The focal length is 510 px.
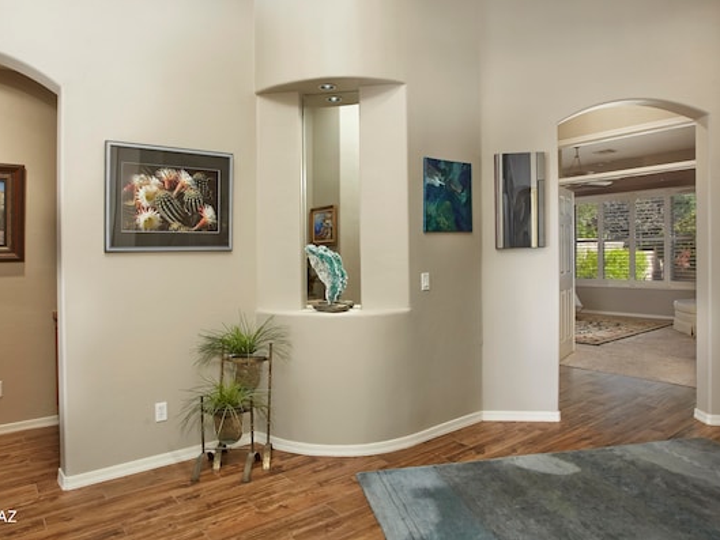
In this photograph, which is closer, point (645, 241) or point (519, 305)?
point (519, 305)

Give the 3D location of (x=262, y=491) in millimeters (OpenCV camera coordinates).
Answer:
(-546, 1234, 2796)

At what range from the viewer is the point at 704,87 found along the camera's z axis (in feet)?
12.7

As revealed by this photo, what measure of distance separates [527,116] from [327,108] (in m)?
1.56

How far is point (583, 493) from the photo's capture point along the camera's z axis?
111 inches

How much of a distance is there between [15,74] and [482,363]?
165 inches

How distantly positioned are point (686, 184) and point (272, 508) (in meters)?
9.47

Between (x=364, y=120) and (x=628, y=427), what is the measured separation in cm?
301

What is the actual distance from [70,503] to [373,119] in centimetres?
296

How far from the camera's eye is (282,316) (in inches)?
135

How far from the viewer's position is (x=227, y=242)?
3.40 metres

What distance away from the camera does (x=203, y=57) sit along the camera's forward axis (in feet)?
10.8

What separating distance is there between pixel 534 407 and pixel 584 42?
284 centimetres

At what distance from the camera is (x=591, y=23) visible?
3.92 meters

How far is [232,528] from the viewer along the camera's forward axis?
2.41 meters

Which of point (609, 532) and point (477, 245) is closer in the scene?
point (609, 532)

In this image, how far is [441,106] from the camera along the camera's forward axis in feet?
12.2

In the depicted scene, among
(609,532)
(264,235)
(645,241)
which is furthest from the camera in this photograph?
(645,241)

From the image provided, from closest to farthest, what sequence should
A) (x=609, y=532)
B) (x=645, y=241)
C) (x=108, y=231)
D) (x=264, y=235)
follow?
1. (x=609, y=532)
2. (x=108, y=231)
3. (x=264, y=235)
4. (x=645, y=241)

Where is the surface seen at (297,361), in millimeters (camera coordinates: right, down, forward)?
(-422, 612, 3381)

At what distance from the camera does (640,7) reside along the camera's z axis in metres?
3.88

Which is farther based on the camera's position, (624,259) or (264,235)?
(624,259)

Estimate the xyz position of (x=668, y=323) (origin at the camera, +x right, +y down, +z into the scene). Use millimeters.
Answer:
(5516, 948, 9244)
